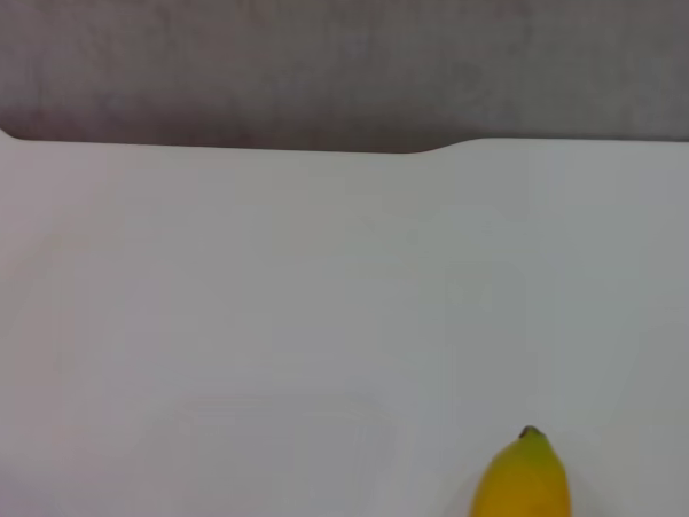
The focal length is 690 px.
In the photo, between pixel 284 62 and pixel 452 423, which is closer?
pixel 452 423

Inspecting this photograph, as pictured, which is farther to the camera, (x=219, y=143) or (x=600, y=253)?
(x=219, y=143)

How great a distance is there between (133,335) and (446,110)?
265 millimetres

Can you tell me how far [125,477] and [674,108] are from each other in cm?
40.2

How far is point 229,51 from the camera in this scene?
1.675 feet

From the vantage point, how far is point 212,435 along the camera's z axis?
13.39 inches

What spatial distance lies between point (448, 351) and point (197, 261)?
0.169 meters

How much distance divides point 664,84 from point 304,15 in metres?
0.241

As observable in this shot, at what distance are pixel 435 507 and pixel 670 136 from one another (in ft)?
1.067

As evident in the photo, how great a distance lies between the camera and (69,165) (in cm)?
53.5

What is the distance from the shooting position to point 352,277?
0.413 metres

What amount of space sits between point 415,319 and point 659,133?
0.238 m

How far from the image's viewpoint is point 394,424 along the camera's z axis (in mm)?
337

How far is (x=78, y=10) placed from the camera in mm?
515

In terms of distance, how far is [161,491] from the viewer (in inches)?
12.56

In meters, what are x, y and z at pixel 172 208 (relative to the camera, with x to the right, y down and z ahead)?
(-0.118, -0.035, 0.480)

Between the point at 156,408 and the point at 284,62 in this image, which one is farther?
the point at 284,62

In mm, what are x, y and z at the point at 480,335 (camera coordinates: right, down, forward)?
(74, 41, 373)

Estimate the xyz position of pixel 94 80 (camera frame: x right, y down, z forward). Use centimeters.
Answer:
(-19.6, -14.0, 55.3)

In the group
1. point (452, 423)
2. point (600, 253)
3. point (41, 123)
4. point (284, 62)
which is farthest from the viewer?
point (41, 123)

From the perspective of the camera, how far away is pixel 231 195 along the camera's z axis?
48.6cm

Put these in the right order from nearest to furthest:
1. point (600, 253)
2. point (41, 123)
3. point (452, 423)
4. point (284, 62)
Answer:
point (452, 423), point (600, 253), point (284, 62), point (41, 123)

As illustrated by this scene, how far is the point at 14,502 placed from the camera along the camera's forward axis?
1.054ft
